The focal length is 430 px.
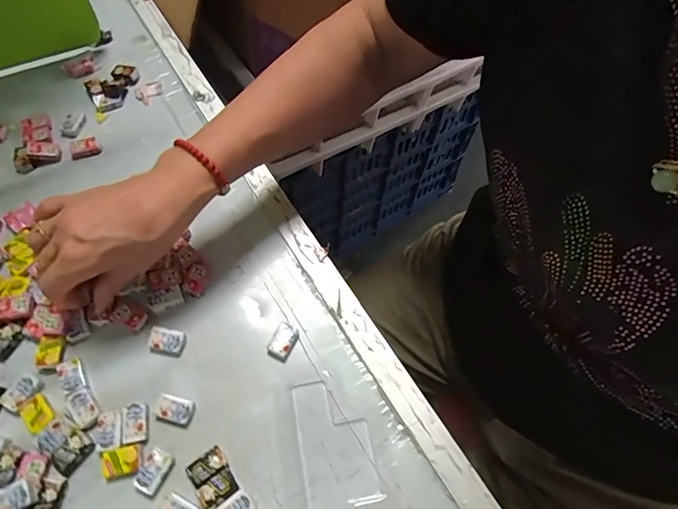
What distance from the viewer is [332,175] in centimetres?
82.1

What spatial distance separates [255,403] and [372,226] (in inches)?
33.85

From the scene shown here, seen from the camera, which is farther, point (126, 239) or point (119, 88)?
point (119, 88)

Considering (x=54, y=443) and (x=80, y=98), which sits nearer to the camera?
(x=54, y=443)

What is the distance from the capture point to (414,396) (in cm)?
32.9

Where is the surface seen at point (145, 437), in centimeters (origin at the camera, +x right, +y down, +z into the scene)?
(-13.7, 13.0, 30.4)

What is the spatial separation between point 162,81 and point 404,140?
52.9 cm

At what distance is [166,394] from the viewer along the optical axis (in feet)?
1.046

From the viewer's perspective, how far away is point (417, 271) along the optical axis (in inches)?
18.82

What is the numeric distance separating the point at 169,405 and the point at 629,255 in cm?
30.3

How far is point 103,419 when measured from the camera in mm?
307

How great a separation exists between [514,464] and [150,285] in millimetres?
364

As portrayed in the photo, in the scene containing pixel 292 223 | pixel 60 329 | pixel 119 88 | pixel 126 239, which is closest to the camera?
pixel 126 239

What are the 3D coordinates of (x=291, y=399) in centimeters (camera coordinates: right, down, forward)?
(-3.6, 11.0, 32.7)

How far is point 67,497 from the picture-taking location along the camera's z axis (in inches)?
11.47

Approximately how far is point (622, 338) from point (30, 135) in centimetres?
52.5

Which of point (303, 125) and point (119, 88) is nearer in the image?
point (303, 125)

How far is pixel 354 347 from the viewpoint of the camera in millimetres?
344

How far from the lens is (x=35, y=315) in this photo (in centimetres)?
33.9

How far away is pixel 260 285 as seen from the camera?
368mm

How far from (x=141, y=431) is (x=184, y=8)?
766 mm

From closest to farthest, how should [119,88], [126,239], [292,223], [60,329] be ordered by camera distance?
[126,239], [60,329], [292,223], [119,88]

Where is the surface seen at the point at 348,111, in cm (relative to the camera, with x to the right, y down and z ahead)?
(0.8, -12.2, 36.7)
